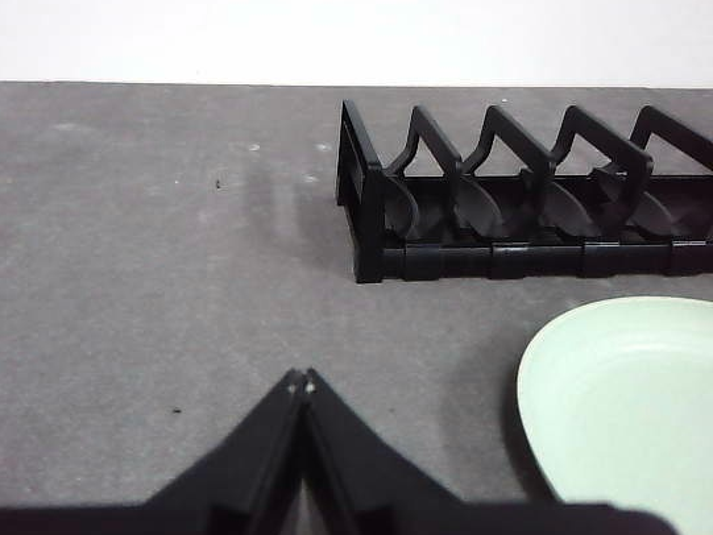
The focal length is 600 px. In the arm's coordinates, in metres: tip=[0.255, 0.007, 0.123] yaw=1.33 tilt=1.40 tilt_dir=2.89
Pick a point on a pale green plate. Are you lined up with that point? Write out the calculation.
Pale green plate: pixel (614, 378)
Going straight down, the gripper lands: below the picture
Gap right in the picture ≈ 0.158 m
Gap up in the picture ≈ 0.126 m
Picture right, in the arm's axes = (cos(yaw), sin(yaw)) = (cos(1.33), sin(1.33)) = (0.238, 0.971)
Picture up, in the arm's axes = (-sin(yaw), cos(yaw)) = (-0.971, 0.238)
Move = gap right * picture right + gap up * picture up = 0.158 * (0.238, 0.971) + 0.126 * (-0.971, 0.238) = (-0.085, 0.183) m
Target = tip + move = (0.255, 0.007) + (-0.085, 0.183) = (0.170, 0.190) m
Length of the move = sqrt((-0.085)^2 + 0.183^2) = 0.202 m
Lined up (within 0.02 m)? 0.202 >= 0.02, so no
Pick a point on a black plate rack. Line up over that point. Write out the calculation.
Black plate rack: pixel (621, 218)
Going straight down, the gripper lands: below the picture
Gap right in the picture ≈ 0.200 m
Gap up in the picture ≈ 0.232 m
Picture right, in the arm's axes = (cos(yaw), sin(yaw)) = (cos(1.33), sin(1.33)) = (0.238, 0.971)
Picture up, in the arm's axes = (-sin(yaw), cos(yaw)) = (-0.971, 0.238)
Move = gap right * picture right + gap up * picture up = 0.200 * (0.238, 0.971) + 0.232 * (-0.971, 0.238) = (-0.178, 0.249) m
Target = tip + move = (0.255, 0.007) + (-0.178, 0.249) = (0.077, 0.256) m
Length of the move = sqrt((-0.178)^2 + 0.249^2) = 0.306 m
Already lined up (within 0.02 m)? 0.306 >= 0.02, so no
